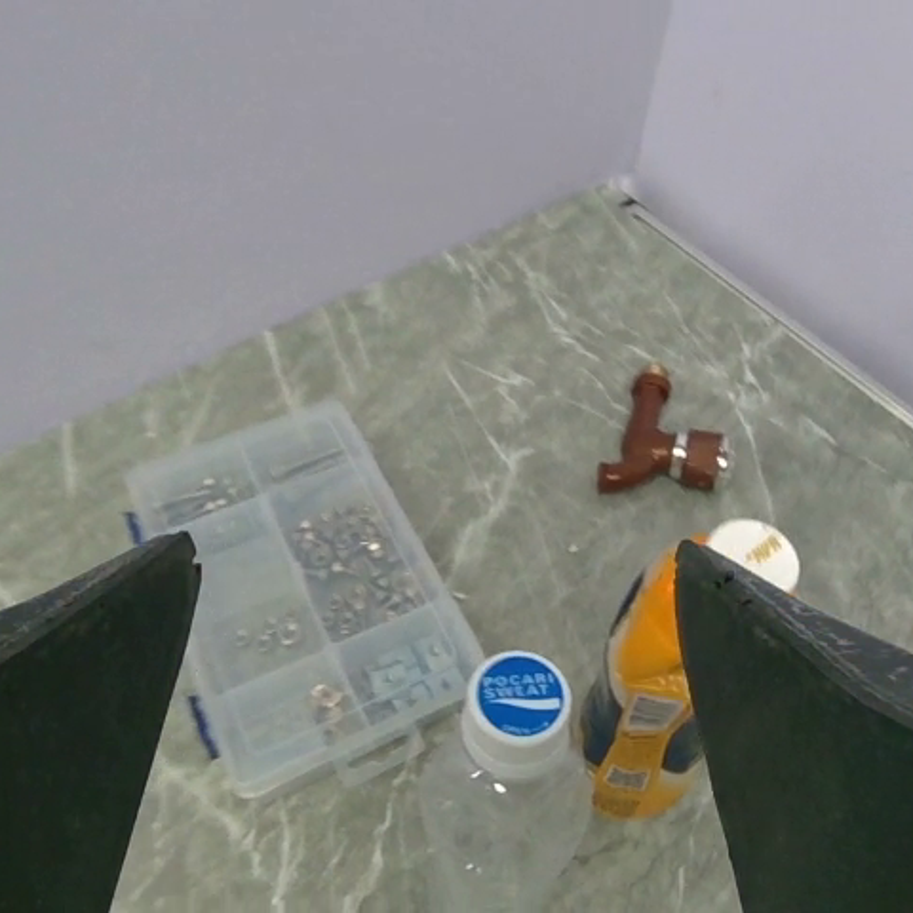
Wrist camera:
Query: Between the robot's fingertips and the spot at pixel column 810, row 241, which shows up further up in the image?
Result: the spot at pixel column 810, row 241
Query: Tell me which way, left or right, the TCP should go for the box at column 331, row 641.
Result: left
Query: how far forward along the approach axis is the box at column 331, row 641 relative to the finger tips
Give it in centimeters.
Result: 11.5
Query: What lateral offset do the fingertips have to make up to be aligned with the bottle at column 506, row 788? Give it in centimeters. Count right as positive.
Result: 1.8
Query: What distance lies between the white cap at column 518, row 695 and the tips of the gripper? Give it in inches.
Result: 3.9
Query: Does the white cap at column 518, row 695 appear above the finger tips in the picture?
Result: no
